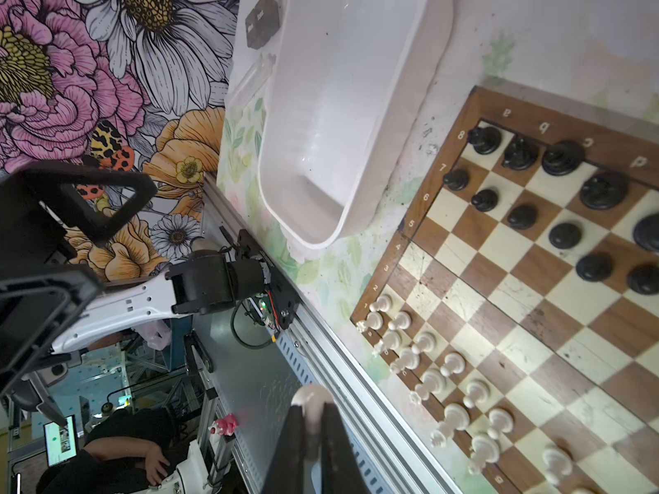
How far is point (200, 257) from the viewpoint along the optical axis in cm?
37.7

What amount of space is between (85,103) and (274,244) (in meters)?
0.392

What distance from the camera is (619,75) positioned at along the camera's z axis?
180 millimetres

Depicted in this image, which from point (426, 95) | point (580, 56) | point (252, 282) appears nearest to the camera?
point (580, 56)

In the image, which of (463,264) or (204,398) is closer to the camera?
(463,264)

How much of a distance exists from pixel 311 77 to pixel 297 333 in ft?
1.101

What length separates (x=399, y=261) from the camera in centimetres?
27.7

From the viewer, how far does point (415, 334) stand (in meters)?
0.270

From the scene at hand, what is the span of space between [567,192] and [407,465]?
0.300 m

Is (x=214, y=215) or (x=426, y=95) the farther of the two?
(x=214, y=215)

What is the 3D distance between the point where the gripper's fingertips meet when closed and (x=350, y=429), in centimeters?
33.5

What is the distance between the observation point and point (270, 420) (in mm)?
527

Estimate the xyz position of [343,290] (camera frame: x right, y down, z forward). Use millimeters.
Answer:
(17, 54, 357)

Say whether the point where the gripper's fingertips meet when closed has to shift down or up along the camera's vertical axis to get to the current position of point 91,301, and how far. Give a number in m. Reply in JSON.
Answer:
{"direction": "up", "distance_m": 0.031}

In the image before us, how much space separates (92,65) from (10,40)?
0.293ft

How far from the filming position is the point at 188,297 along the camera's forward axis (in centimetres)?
37.1

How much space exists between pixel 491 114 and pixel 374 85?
128 mm

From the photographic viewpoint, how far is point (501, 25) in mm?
220

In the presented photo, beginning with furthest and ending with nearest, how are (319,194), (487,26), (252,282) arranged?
(252,282) → (319,194) → (487,26)

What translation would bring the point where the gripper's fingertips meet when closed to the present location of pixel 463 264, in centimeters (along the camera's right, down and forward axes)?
(11.6, -4.1, 14.3)

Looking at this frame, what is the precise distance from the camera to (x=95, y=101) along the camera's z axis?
18.27 inches

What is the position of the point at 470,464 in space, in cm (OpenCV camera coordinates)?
(12.1, 17.5, 23.6)

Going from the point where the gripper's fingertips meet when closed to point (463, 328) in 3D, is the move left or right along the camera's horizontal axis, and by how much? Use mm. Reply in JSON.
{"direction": "right", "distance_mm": 119}

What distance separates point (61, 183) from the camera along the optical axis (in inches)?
7.18

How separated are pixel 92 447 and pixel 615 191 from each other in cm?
152.4

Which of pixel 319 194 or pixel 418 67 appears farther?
pixel 319 194

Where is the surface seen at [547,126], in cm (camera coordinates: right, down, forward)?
(14.0, -7.3, 19.2)
